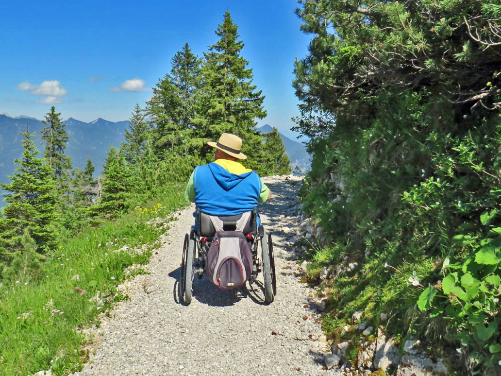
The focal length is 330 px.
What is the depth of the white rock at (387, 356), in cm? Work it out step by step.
Endpoints: (387, 340), (387, 370)
Real size ≈ 30.2 cm
Size in pixels = 370 - 340 = 30 px
Distance from the camera = focal length × real size / size in pixels = 330 × 30.2 / 30 = 332.2 cm
